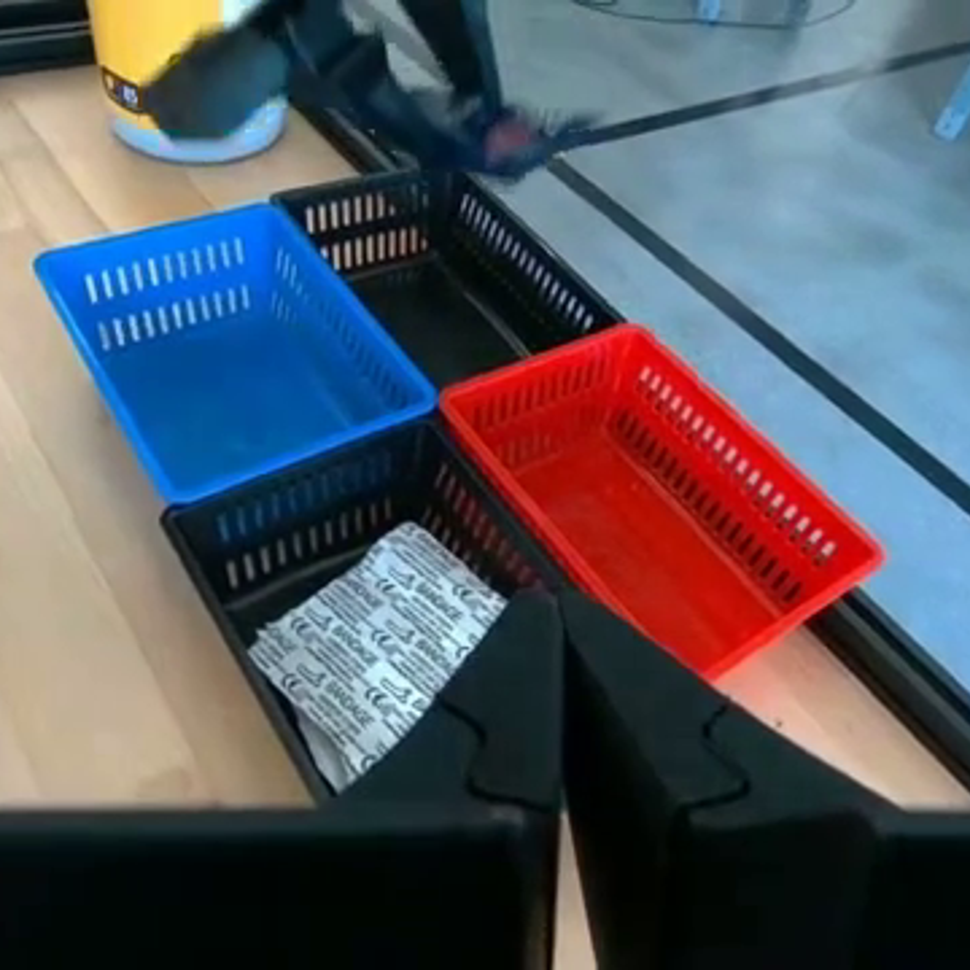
**Say right or left: where are the gripper jaws relative to the blue bin at [251, 373] in the photo?
Options: left | right**
right

**what side of the gripper is the black bin at [262, 540] on, horizontally speaking, in this image?
Options: left | right**
left

**Direction in the image for moving the black bin at [262, 540] to the blue bin at [251, 373]? Answer up or down.
Options: up | down**
up

